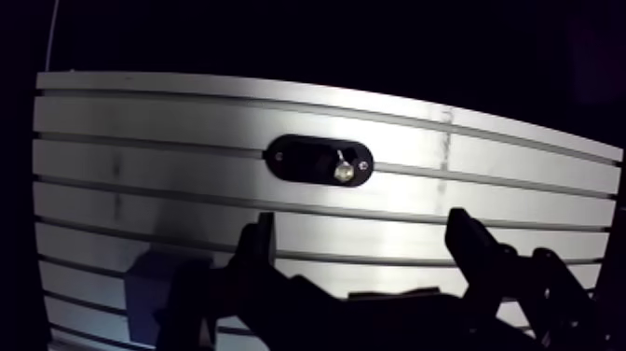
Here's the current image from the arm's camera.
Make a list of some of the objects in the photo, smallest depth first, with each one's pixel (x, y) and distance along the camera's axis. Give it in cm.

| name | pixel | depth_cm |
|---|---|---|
| dark blue box | [147, 282] | 29.1 |
| metal bolt | [344, 172] | 33.0 |
| black oval plate | [293, 158] | 34.1 |

